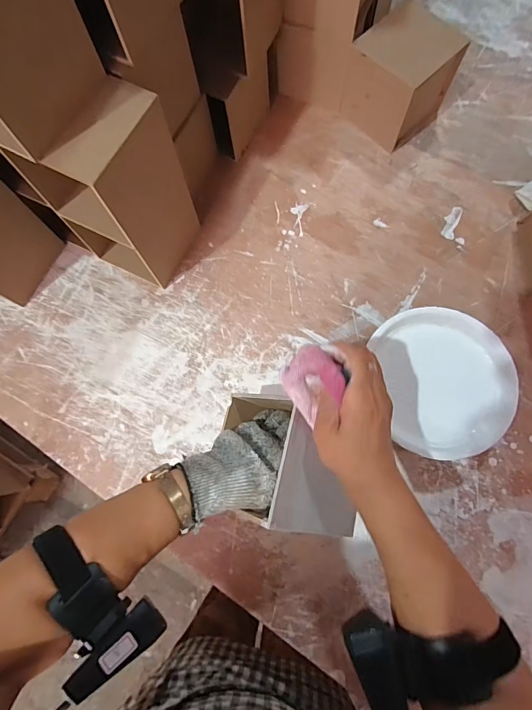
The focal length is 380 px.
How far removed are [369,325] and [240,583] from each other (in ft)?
1.16

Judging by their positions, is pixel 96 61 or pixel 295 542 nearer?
pixel 96 61

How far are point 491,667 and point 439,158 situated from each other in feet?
1.99

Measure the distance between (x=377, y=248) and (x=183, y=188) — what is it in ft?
0.90

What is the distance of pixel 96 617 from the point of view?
0.27 meters

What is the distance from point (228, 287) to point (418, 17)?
43.7 cm

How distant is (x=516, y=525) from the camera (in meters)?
0.44

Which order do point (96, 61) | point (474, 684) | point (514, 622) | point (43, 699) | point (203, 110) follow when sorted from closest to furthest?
point (474, 684), point (96, 61), point (514, 622), point (203, 110), point (43, 699)

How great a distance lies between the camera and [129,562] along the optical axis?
289 mm

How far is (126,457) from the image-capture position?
478mm

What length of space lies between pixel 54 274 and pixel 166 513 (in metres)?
0.40

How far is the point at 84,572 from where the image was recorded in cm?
27.1

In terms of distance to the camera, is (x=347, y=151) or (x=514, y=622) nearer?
(x=514, y=622)

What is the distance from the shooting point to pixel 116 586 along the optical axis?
284 mm

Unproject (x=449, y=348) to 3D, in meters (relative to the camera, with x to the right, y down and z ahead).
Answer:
(0.223, -0.009, 0.456)

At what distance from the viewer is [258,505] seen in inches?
13.52

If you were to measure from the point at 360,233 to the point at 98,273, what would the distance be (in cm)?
38.1

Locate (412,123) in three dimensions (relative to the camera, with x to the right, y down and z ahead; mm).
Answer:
(219, -346, 554)

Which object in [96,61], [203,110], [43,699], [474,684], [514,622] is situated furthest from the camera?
[43,699]

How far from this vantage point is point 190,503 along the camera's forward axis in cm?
32.2

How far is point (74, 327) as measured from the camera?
1.697 feet

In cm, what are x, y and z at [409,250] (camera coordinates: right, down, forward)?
(20.4, -14.9, 53.1)
